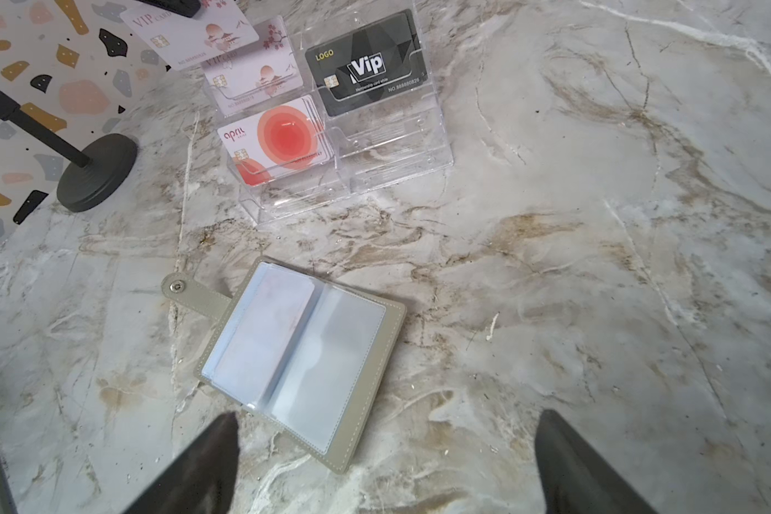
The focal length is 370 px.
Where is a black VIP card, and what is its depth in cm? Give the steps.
Position in the image: (367, 65)
Opposite edges: (315, 83), (419, 44)
Span in the image = √((419 − 315)² + (83 − 44)²) = 111 px
Actual span ≈ 9.2 cm
Depth = focal length × actual span / span in the image = 370 × 9.2 / 111 = 30.7 cm
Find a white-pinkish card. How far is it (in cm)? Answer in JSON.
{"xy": [193, 40], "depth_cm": 29.2}
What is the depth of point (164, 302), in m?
0.354
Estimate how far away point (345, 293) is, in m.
0.282
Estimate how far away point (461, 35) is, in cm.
40.2
